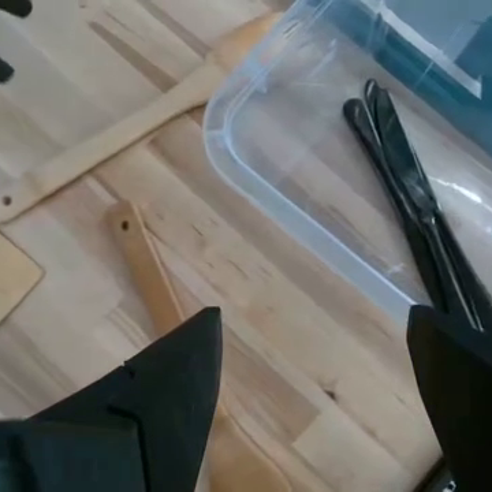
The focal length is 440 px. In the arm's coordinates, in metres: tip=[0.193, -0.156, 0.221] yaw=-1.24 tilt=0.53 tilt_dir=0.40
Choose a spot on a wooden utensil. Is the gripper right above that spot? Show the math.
Wooden utensil: at (246, 470)
Where the gripper would land: (307, 322)
Gap right in the image ≈ -0.045 m
Gap up in the image ≈ -0.107 m
Image right, in the arm's axes = (cos(yaw), sin(yaw)) = (cos(-1.24), sin(-1.24)) = (0.325, -0.946)
Image up, in the arm's axes = (-sin(yaw), cos(yaw)) = (0.946, 0.325)
Move = gap right × image right + gap up × image up = -0.045 × (0.325, -0.946) + (-0.107) × (0.946, 0.325) = (-0.116, 0.008) m
New position = tip + move = (0.193, -0.156) + (-0.116, 0.008) = (0.077, -0.148) m
Distance to move = √((-0.116)² + 0.008²) = 0.116 m
Lined up (within 0.02 m)? 0.116 ≥ 0.02, so no
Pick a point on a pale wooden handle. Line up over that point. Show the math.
Pale wooden handle: at (40, 183)
Where the gripper would land: (307, 322)
Gap right in the image ≈ -0.213 m
Gap up in the image ≈ 0.109 m
Image right, in the arm's axes = (cos(yaw), sin(yaw)) = (cos(-1.24), sin(-1.24)) = (0.325, -0.946)
Image up, in the arm's axes = (-sin(yaw), cos(yaw)) = (0.946, 0.325)
Move = gap right × image right + gap up × image up = -0.213 × (0.325, -0.946) + 0.109 × (0.946, 0.325) = (0.034, 0.237) m
New position = tip + move = (0.193, -0.156) + (0.034, 0.237) = (0.227, 0.081) m
Distance to move = √(0.034² + 0.237²) = 0.239 m
Lined up before moving (within 0.02 m)? 0.239 ≥ 0.02, so no
